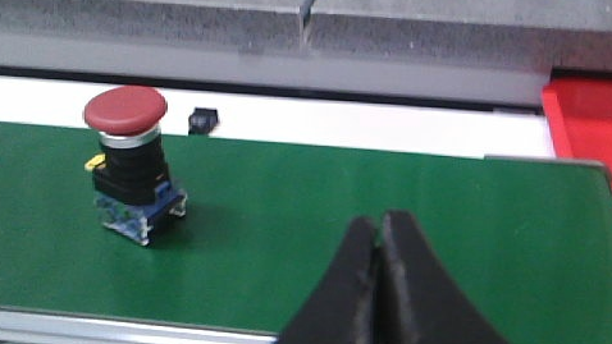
How far is it, along the gripper's heading, from the fingertips to the red button at pixel (122, 111)? Give it in centimeters. Leave out the unit.
17.8
Distance between end-effector fingertips and the green conveyor belt at pixel (529, 234)? Give it in centimeters. Leave out the unit.
23.9
Should the TCP slide left or right to align with the red button at pixel (122, 111)?
left
